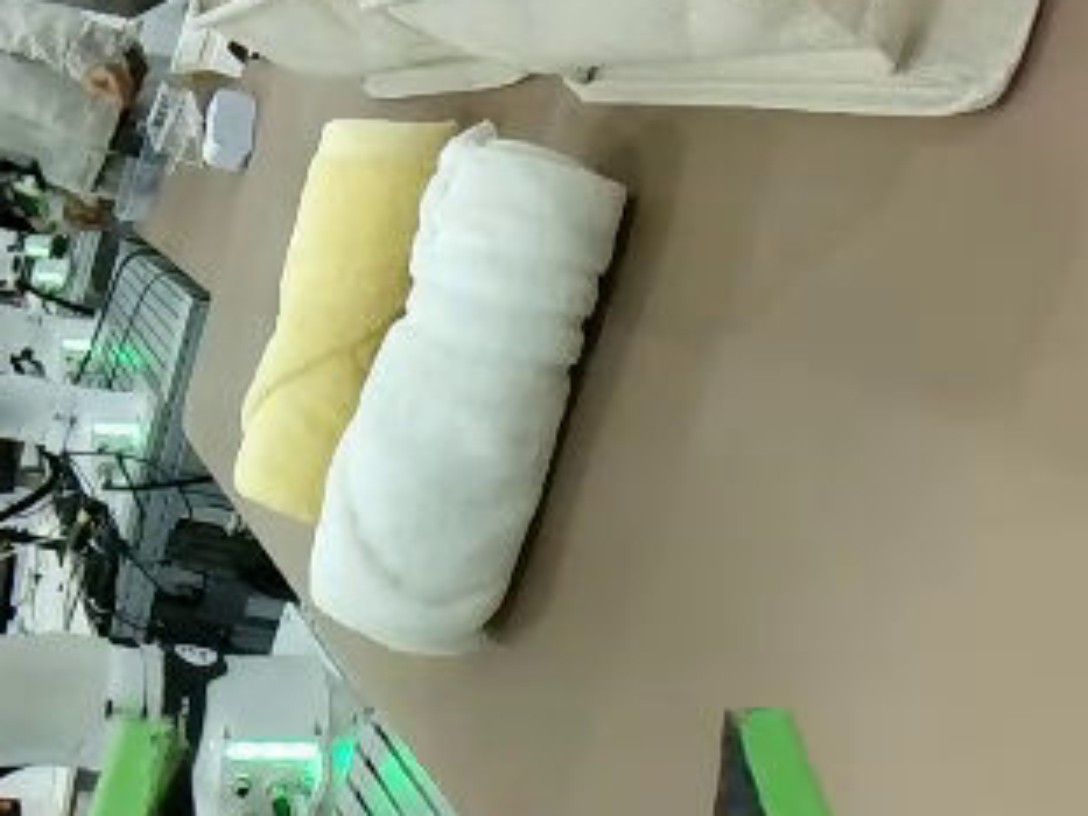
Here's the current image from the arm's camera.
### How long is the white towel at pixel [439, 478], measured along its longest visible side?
20.4 centimeters end to end.

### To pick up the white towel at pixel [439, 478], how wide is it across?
About 7.8 centimeters, judging by the image.

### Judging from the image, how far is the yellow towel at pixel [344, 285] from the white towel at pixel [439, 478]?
I get 19.0 centimeters.

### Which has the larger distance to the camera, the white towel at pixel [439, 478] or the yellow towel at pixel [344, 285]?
The more distant is the yellow towel.

